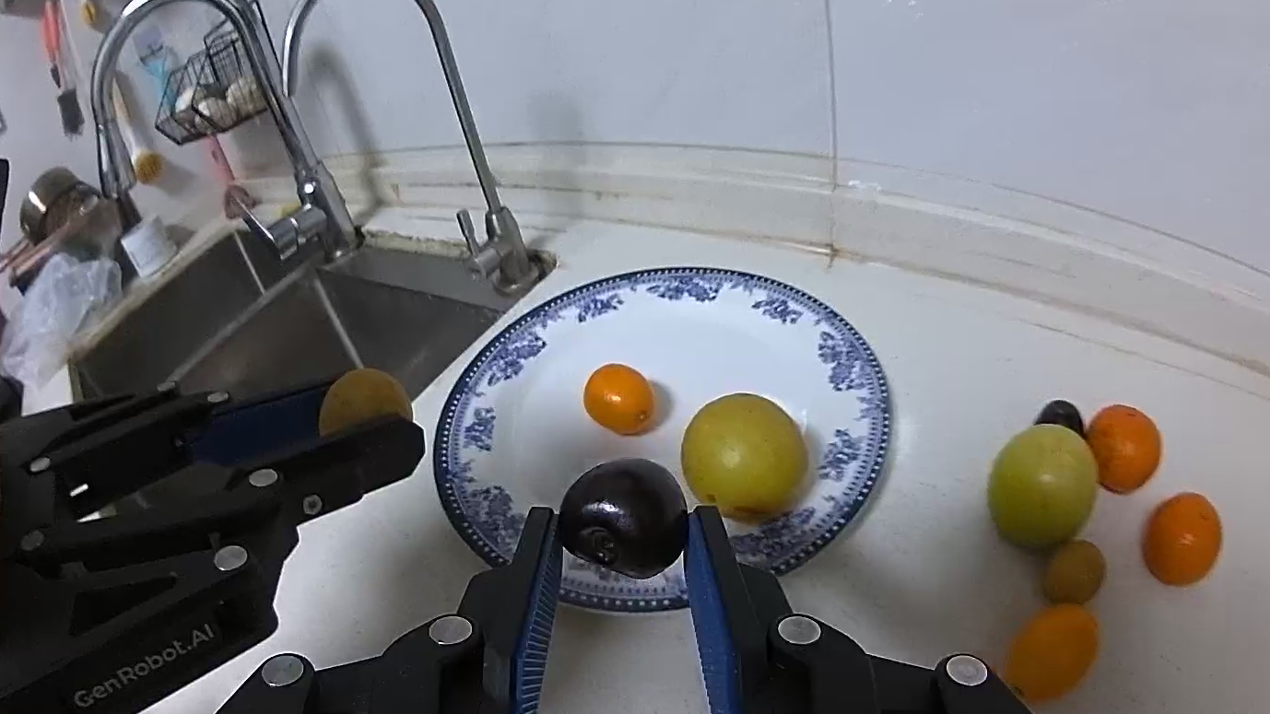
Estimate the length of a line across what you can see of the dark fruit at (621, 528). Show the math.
Real span: about 2.7 cm
Edges: (606, 569), (647, 460)
Span in pixels = sqrt((647 - 606)^2 + (569 - 460)^2) = 116 px
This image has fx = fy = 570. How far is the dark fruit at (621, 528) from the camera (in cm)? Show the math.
Depth = focal length * real span / span in pixels = 570 * 2.7 / 116 = 13.3 cm
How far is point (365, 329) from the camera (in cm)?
57.2
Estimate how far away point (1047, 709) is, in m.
0.132
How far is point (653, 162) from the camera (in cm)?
40.6
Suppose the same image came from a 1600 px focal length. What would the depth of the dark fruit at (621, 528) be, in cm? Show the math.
Depth = focal length * real span / span in pixels = 1600 * 2.7 / 116 = 37.2 cm
